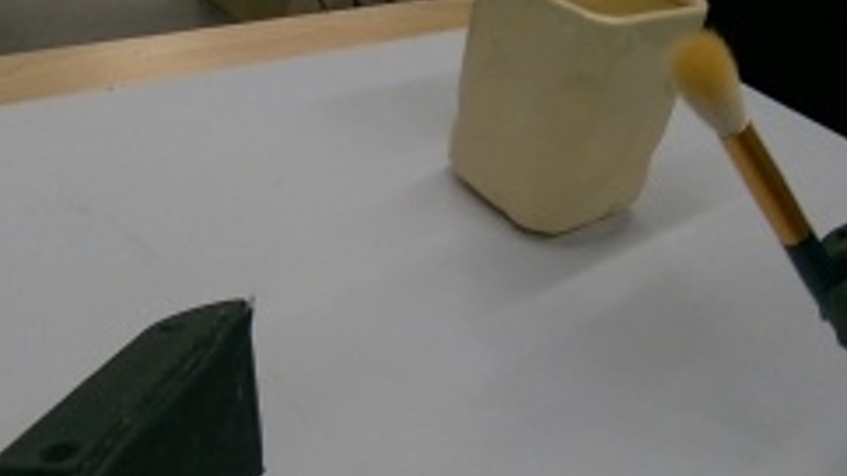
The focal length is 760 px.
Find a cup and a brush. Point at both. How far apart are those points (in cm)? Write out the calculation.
Cup: pixel (579, 22), depth ≈ 29.1 cm
Brush: pixel (701, 61), depth ≈ 14.0 cm
Gap in the image plane ≈ 6.1 cm
Depth gap = 29.1 - 14.0 = 15.1 cm
Total distance = √(gap in the image plane² + depth gap²) = √(6.1² + 15.1²) = 16.3 cm
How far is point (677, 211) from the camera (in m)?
0.401
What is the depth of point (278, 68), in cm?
44.6
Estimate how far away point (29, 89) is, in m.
0.415
